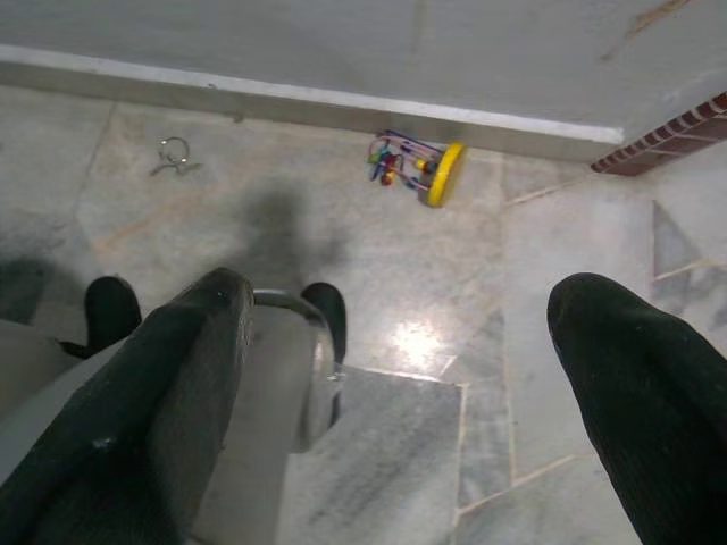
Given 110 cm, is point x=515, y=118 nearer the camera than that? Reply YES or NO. YES
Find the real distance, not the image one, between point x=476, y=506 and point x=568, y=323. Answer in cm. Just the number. 60.9
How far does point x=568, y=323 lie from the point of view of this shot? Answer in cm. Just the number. 9.4
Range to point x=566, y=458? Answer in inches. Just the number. 24.0
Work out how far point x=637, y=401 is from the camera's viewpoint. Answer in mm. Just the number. 69
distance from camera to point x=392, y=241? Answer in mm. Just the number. 626
